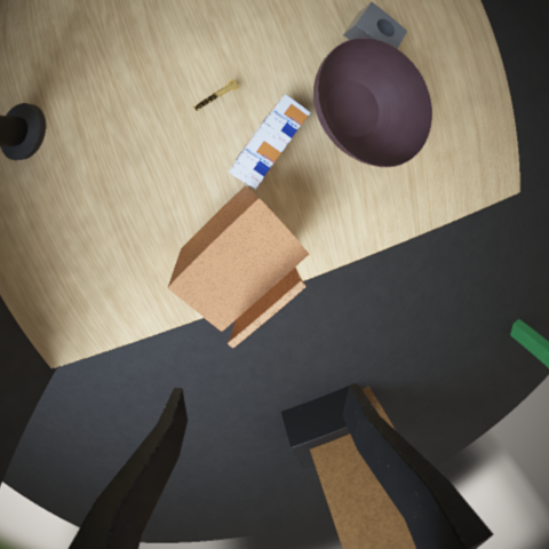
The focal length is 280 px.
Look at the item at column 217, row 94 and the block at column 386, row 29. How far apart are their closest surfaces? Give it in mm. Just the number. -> 191
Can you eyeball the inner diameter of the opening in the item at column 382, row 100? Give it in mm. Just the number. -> 175
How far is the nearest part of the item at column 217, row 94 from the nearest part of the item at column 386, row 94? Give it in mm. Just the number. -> 98
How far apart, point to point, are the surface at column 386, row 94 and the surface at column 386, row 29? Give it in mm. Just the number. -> 115
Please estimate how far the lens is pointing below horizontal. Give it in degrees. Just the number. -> 63
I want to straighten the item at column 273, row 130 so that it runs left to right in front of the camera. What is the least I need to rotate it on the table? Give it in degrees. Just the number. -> 54
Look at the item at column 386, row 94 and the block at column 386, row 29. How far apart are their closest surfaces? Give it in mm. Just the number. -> 20
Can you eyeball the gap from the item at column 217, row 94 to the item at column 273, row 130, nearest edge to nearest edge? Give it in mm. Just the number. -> 54
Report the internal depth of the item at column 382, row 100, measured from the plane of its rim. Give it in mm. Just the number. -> 78
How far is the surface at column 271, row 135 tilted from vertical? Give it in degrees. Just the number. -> 90
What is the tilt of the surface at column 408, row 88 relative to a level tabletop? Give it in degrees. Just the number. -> 67
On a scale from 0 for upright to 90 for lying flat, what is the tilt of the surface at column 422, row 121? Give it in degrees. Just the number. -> 12
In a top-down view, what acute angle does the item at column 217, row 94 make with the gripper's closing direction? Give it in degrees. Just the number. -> 34
